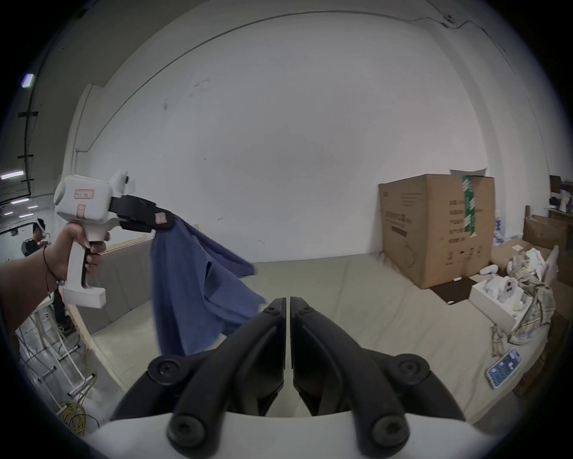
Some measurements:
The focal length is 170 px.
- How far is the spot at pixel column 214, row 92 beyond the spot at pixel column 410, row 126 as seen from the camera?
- Roughly 22.3cm
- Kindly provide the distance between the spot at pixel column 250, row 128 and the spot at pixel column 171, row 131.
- Roughly 93.6cm
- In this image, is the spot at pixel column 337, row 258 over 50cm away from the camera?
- Yep
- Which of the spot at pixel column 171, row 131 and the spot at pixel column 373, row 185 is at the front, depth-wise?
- The spot at pixel column 373, row 185
